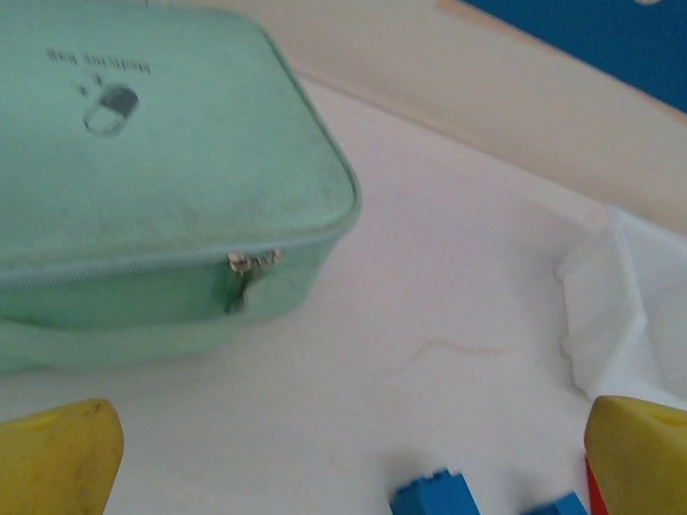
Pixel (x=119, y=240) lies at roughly 19.8 cm from the camera.
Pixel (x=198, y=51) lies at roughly 29.7 cm from the camera.
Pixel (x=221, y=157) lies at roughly 25.1 cm from the camera.
